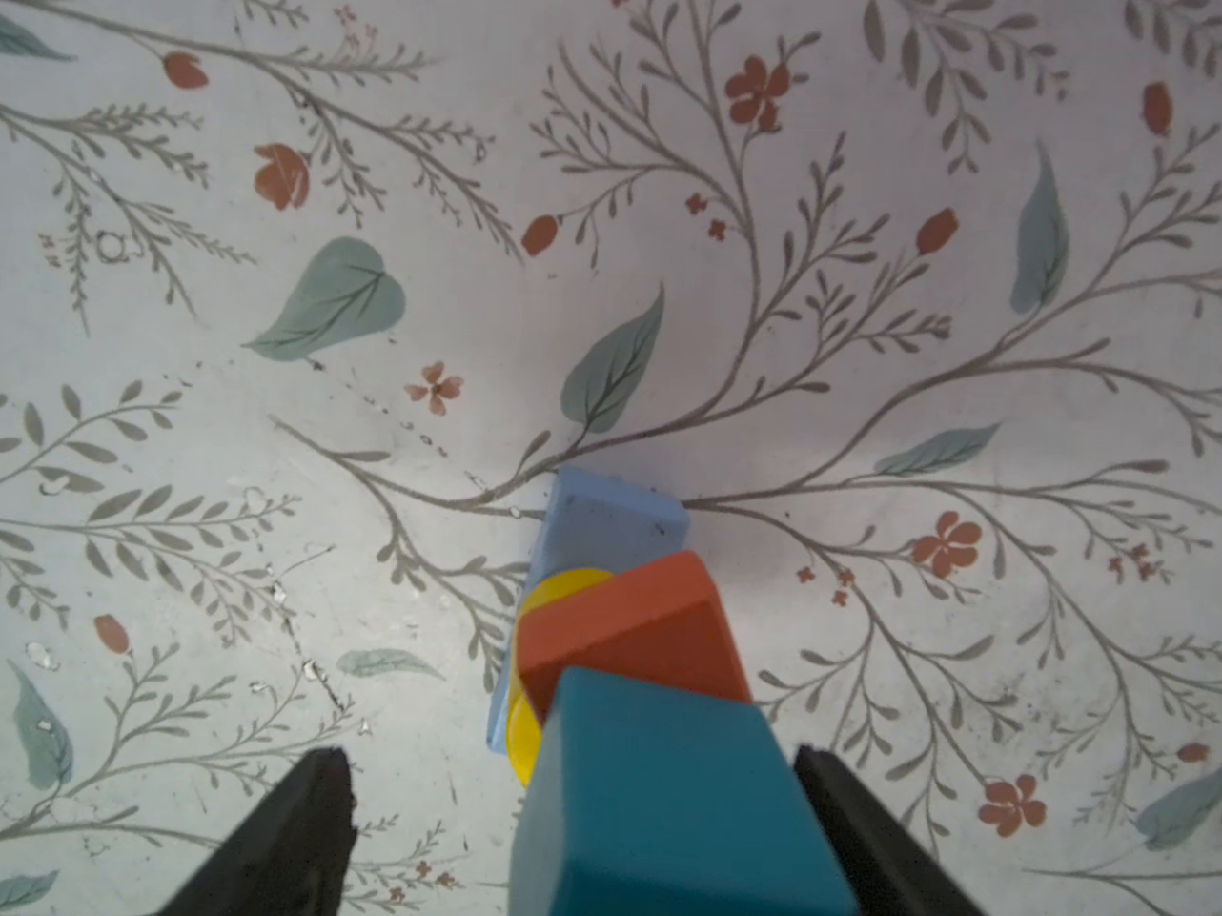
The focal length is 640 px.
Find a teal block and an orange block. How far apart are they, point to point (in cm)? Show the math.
Teal block: pixel (662, 838), depth: about 6.2 cm
Orange block: pixel (629, 631), depth: about 8.6 cm
Difference across the image: about 1.2 cm
Depth difference = 8.6 - 6.2 = 2.4 cm
Straight-line distance = sqrt(difference across the image^2 + depth difference^2) = sqrt(1.2^2 + 2.4^2) = 2.7 cm
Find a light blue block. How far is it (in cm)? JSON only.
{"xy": [610, 517], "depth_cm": 13.1}
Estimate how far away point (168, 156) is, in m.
0.126
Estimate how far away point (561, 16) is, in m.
0.125
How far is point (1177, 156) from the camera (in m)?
0.136
